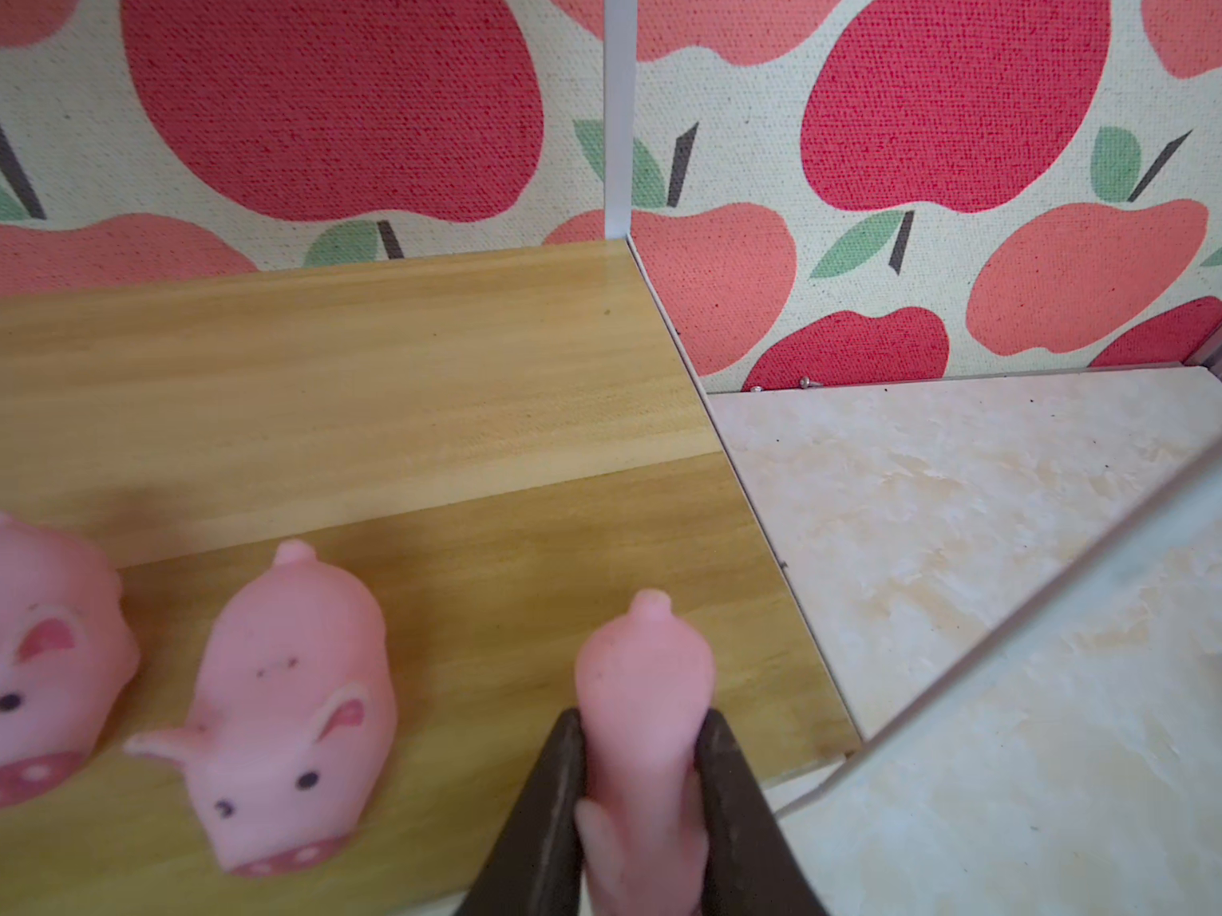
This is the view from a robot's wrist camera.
<question>After rotating the frame by 180°, which direction from the small pig at (282, 741), left or right, would you look to find the pink pig at (644, 661)?</question>
<answer>left</answer>
<question>When the small pig at (282, 741) is dragged toward the photo's centre, which side of it leads, right or left?</question>
<answer>right</answer>
